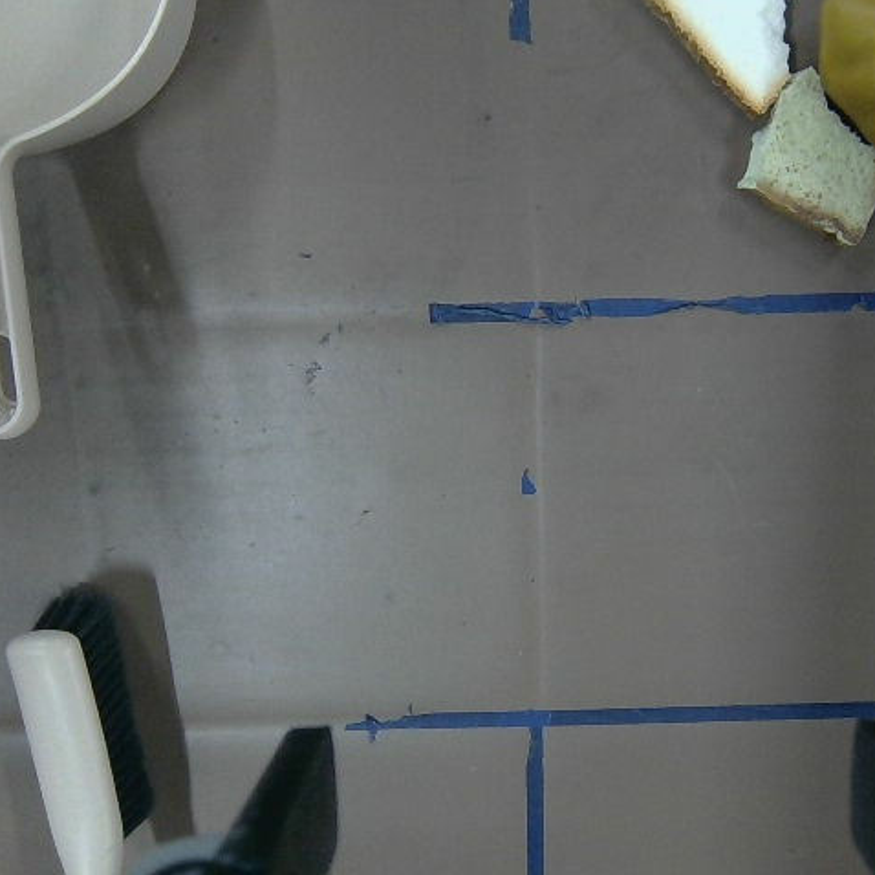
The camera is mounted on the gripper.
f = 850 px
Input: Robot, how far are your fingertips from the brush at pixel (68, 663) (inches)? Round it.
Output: 15 inches
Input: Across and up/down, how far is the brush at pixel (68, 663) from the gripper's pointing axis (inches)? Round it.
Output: left 10 inches / down 4 inches
